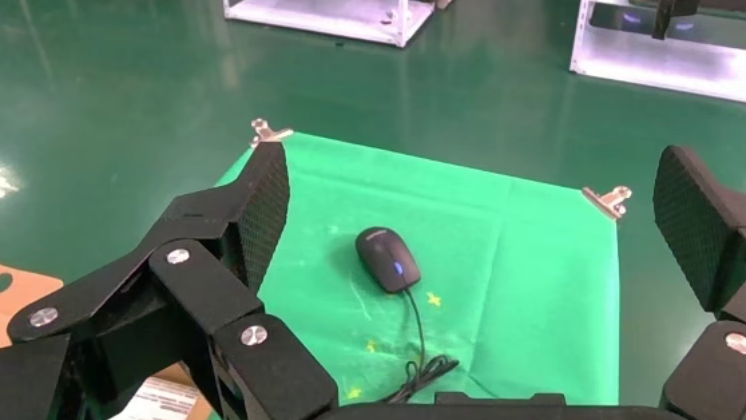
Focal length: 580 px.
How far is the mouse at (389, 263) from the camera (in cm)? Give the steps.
Actual span ≈ 9.0 cm
Edges: (369, 228), (405, 289)
Span in pixels = √((405 - 369)² + (289 - 228)²) = 71 px
Depth = focal length × actual span / span in pixels = 580 × 9.0 / 71 = 73.5 cm
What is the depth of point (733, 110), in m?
2.21
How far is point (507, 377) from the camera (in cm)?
62.5
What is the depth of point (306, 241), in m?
0.78
